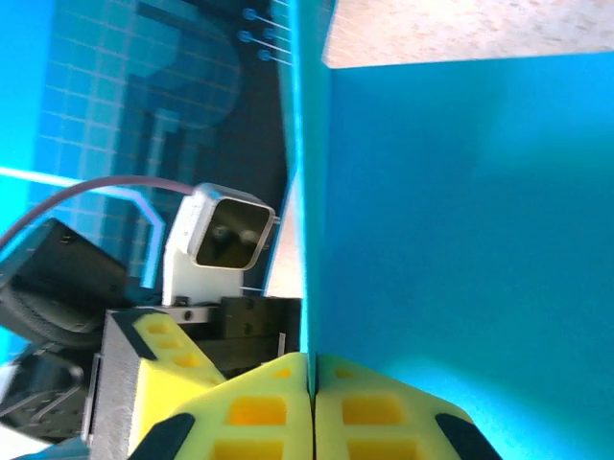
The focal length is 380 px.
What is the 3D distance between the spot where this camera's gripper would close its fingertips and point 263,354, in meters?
0.153

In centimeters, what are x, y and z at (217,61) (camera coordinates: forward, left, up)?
(64.0, 15.6, 29.5)

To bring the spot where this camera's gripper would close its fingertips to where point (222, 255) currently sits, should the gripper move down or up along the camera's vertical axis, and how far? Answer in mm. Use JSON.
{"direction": "up", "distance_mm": 22}

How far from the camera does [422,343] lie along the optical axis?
195 millimetres

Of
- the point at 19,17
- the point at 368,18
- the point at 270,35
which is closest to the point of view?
the point at 368,18

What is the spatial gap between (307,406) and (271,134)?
2.202 ft

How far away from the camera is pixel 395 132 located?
220mm

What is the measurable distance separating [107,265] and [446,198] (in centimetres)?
21.4

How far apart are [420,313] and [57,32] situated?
0.659 metres

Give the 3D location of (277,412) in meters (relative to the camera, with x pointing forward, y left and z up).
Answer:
(0.070, 0.006, -0.034)

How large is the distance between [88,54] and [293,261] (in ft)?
1.482

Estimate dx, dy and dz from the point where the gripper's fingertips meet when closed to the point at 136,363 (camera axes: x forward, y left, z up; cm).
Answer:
(4.1, 6.3, -1.2)

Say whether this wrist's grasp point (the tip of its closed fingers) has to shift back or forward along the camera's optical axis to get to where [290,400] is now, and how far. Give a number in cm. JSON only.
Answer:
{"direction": "back", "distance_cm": 2.5}

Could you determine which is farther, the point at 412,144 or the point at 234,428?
the point at 412,144

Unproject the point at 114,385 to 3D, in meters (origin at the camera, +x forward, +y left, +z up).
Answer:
(0.143, 0.074, -0.058)

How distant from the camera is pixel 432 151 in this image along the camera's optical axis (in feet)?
0.699

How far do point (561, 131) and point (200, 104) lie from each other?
577 mm

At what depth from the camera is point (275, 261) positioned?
684mm

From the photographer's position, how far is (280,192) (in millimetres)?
727

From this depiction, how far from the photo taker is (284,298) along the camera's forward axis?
0.250 metres

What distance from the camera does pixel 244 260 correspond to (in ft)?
0.743

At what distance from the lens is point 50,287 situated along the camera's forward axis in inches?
8.32

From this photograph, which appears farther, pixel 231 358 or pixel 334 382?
pixel 231 358

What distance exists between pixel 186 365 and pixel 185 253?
3.20 inches

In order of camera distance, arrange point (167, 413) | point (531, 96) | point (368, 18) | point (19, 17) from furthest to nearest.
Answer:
point (19, 17)
point (368, 18)
point (531, 96)
point (167, 413)

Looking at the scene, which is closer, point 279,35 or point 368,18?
point 368,18

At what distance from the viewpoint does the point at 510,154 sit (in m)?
0.203
